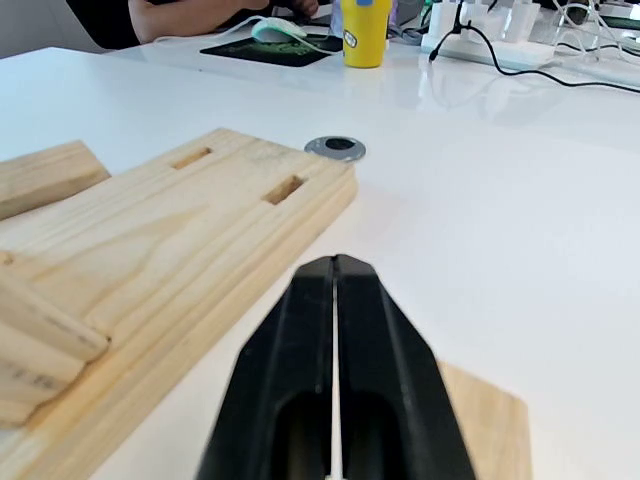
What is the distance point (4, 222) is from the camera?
21.0 cm

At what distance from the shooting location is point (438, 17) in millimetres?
564

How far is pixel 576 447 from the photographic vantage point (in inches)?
4.25

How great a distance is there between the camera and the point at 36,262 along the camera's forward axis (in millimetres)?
149

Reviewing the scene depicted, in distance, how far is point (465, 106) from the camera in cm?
37.6

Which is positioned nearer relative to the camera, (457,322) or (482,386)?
(482,386)

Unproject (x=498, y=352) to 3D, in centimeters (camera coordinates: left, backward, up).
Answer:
(-7.9, -13.8, -4.4)

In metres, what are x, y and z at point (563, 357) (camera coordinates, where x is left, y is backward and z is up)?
(-0.107, -0.135, -0.046)

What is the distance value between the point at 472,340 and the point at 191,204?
170 mm

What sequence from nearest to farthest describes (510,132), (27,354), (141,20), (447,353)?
(27,354)
(447,353)
(510,132)
(141,20)

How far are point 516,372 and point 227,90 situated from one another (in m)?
0.467

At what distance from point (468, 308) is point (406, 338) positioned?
0.350 feet

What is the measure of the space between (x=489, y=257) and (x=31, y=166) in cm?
32.0

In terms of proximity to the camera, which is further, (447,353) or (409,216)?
(409,216)

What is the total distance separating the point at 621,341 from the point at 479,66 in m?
0.538

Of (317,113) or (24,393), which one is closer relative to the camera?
(24,393)

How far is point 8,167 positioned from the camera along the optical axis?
0.703 ft

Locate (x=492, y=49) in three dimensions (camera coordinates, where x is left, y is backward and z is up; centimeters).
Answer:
(-26.7, -48.0, 32.5)

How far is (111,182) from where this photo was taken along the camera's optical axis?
20.2cm

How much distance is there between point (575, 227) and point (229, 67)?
557 millimetres

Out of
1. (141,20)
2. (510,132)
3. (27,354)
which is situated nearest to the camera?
(27,354)

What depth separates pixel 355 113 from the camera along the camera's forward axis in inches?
14.18

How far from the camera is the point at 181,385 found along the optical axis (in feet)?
0.430
